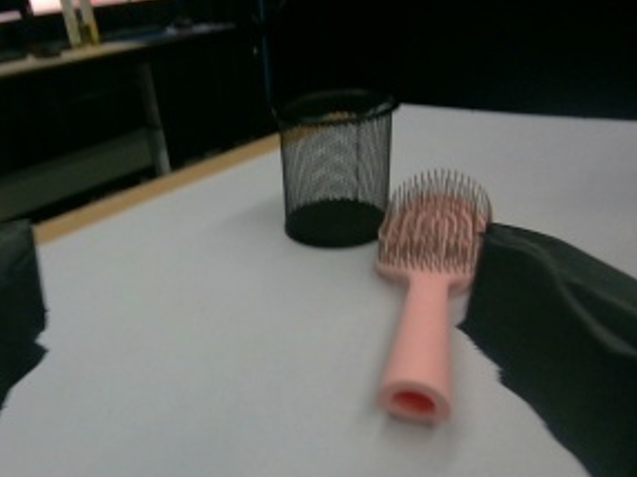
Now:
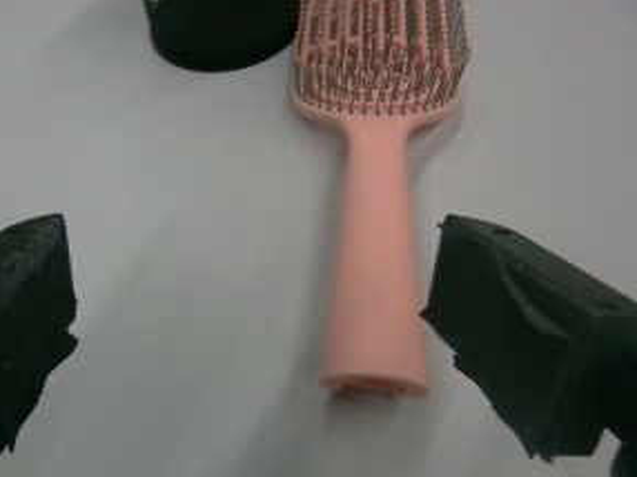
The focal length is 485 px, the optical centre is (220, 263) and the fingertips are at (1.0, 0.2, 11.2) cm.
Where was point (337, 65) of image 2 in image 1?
[406, 246]
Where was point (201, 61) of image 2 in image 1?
[316, 241]
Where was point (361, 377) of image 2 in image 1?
[404, 387]
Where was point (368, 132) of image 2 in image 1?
[422, 279]
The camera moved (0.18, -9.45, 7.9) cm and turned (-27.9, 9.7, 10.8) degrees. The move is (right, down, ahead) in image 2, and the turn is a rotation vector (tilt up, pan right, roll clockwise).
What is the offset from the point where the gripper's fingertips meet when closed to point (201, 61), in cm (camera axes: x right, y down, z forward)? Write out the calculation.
In image 1: (316, 241)
Lens distortion: small
With the camera's turn undone = (316, 241) rotated by (27.9, -9.7, -10.8) degrees = (209, -32)
Disparity in y = -32 - 61 = -93 px
Pixels from centre = -32 - 263 = -295 px
Depth = (focal length * move down - pixels from centre * move ahead) / disparity = (485 * (-9.45) - (-295) * 7.9) / (-93) = (-4583.25 - (-2330.5)) / (-93) = -2252.75 / (-93) = 24.2 cm
Right of the camera = (x - centre x) * depth / focal length = (201 - 220) * 24.2 / 485 = -0.9 cm
Down from the camera = (y - centre y) * depth / focal length = (61 - 263) * 24.2 / 485 = -10.1 cm
From the fingertips = (right, down, depth) - fingertips = (-0.9, -10.1, 24.2) - (1.0, 0.2, 11.2) = (-1.9, -10.3, 13.0) cm
If I closed now, would that point be between the fingertips? no
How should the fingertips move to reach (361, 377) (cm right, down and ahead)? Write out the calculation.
In image 1: (404, 387)
Lens distortion: small
With the camera's turn undone = (404, 387) rotated by (27.9, -9.7, -10.8) degrees = (312, 119)
Disparity in y = 119 - 377 = -258 px
Pixels from centre = 119 - 263 = -144 px
Depth = (focal length * move down - pixels from centre * move ahead) / disparity = (485 * (-9.45) - (-144) * 7.9) / (-258) = (-4583.25 - (-1137.6)) / (-258) = -3445.65 / (-258) = 13.4 cm
Right of the camera = (x - centre x) * depth / focal length = (361 - 220) * 13.4 / 485 = 3.9 cm
Down from the camera = (y - centre y) * depth / focal length = (377 - 263) * 13.4 / 485 = 3.1 cm
From the fingertips = (right, down, depth) - fingertips = (3.9, 3.1, 13.4) - (1.0, 0.2, 11.2) = (2.9, 2.9, 2.2) cm
If I closed now, would that point be between the fingertips? no
